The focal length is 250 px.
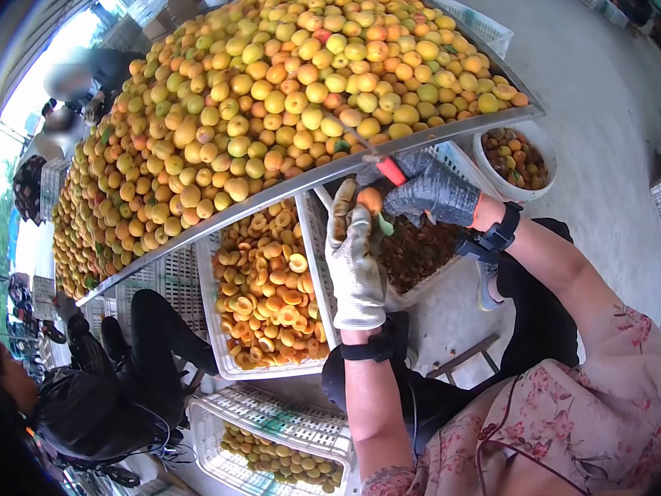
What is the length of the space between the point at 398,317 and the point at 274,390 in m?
0.725

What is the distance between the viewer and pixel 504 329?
0.648 metres

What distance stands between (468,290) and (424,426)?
1.625 ft

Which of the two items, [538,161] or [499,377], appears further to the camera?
[538,161]

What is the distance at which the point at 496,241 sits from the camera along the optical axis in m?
0.256

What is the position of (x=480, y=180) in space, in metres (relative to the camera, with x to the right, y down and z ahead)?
(0.355, -0.158, 0.511)

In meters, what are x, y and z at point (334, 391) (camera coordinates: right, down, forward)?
(0.001, 0.222, 0.348)

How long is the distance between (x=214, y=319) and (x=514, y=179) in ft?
2.950

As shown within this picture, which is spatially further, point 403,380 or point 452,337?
point 452,337

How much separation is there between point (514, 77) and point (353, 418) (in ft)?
2.245

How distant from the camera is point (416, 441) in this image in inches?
12.64

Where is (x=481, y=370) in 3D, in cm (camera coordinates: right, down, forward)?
(47.7, 40.9, 65.0)

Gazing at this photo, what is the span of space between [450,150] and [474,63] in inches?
9.16

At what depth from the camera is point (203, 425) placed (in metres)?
0.636

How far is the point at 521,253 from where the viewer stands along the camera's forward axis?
250 millimetres

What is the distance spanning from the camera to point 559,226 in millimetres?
302

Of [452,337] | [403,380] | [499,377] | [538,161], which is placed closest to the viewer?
[403,380]

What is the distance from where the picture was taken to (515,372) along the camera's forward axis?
35.4 cm

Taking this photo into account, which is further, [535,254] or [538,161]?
[538,161]

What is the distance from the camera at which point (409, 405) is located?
334mm

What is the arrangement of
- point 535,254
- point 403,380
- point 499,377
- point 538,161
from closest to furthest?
point 535,254 → point 403,380 → point 499,377 → point 538,161

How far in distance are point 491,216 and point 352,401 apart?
0.952 feet

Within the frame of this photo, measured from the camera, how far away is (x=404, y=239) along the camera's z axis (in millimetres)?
722
